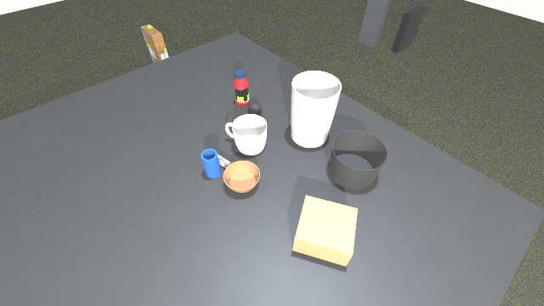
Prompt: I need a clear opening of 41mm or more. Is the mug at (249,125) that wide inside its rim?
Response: Yes.

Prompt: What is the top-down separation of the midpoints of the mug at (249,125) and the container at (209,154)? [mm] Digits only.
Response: 131

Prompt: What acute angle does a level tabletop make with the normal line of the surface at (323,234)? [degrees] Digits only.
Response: 90

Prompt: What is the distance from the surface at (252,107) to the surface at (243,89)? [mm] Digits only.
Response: 65

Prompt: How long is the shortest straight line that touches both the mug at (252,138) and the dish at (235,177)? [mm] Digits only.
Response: 41

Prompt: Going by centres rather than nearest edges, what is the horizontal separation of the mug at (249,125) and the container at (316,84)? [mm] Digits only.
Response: 171

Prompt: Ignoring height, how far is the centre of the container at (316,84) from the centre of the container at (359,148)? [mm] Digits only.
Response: 163

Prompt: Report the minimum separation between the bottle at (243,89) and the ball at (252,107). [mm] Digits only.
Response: 29

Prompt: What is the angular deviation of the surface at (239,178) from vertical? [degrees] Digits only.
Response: 90

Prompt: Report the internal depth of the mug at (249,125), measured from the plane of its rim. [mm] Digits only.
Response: 69

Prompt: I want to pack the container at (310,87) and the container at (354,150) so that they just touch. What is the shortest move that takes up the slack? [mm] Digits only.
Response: 42

